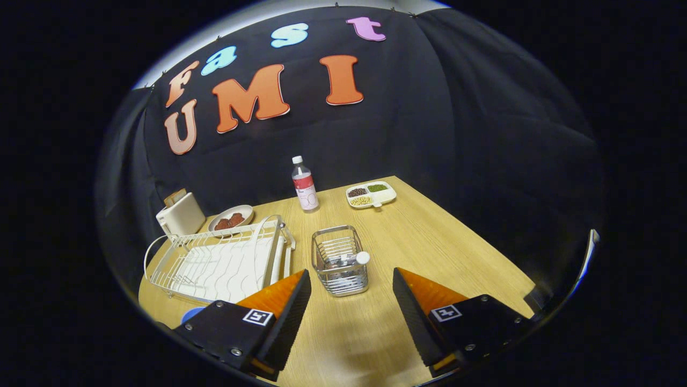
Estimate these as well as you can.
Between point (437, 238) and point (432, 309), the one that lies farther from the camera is point (437, 238).
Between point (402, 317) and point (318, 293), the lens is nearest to point (402, 317).
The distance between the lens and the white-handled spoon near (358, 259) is 8.5 in.
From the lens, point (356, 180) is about 29.8 in away.
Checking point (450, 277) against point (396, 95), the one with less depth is point (450, 277).
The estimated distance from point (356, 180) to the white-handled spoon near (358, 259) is 22.6 in.
